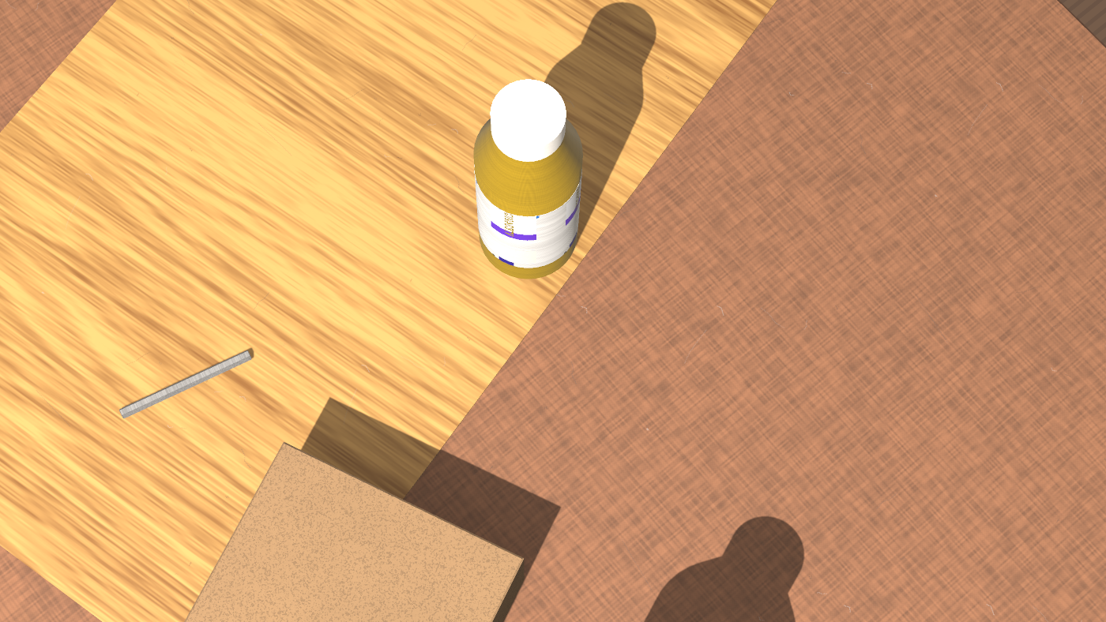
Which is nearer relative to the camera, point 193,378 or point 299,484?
point 299,484

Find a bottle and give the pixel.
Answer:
(528,181)

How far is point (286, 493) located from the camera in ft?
2.531

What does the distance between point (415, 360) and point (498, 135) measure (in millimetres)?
146

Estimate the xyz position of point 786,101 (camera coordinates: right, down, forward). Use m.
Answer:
(0.111, -0.099, 0.886)

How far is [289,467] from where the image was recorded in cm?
77.5

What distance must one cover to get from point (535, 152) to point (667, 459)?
0.168 meters

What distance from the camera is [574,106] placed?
2.897 ft

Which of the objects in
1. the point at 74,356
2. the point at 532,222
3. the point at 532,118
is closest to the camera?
the point at 532,118

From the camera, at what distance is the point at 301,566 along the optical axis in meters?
0.762

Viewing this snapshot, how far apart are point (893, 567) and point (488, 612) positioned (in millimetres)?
185

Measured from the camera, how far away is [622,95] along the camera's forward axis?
885 mm

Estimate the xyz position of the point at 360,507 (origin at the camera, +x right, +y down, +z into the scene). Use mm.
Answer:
(-79, 81, 770)

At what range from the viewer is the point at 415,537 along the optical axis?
76.6 centimetres

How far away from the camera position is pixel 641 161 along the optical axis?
0.874 meters

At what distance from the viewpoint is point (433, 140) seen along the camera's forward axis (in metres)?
0.876

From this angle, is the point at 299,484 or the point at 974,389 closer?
the point at 299,484

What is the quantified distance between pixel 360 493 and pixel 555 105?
0.179 m
